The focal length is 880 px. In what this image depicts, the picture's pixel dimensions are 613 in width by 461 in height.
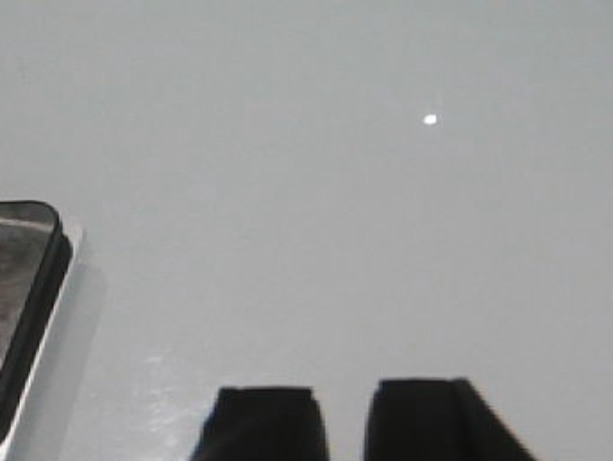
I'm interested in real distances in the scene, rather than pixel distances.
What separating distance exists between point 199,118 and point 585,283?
26.3 centimetres

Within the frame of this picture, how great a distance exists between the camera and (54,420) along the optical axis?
0.400 meters

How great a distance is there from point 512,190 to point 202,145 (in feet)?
0.619

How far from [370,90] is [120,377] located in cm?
25.4

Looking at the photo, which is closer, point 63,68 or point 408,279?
point 408,279

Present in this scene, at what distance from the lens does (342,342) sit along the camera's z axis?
16.41 inches

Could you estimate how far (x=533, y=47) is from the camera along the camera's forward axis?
22.88 inches

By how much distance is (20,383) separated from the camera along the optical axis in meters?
0.383

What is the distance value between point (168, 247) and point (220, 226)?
3.1cm

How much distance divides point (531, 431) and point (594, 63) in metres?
0.284

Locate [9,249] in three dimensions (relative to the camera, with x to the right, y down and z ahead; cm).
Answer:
(-14.3, 0.9, 43.0)

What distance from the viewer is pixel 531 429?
0.371m

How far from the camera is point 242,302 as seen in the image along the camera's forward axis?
442 mm

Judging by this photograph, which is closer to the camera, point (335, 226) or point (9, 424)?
point (9, 424)

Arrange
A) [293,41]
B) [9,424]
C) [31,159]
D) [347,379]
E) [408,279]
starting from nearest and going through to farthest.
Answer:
[9,424], [347,379], [408,279], [31,159], [293,41]

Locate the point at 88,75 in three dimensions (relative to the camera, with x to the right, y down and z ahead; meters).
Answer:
(-0.151, -0.107, 0.613)

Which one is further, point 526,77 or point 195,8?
point 195,8

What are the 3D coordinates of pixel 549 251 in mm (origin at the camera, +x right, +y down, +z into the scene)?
(123, 10, 445)

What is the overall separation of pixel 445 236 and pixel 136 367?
0.557 ft

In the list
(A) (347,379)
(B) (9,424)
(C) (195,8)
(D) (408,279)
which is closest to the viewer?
(B) (9,424)

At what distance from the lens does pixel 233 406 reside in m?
0.109

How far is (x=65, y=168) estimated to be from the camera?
538 millimetres

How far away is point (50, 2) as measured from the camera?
2.300 feet
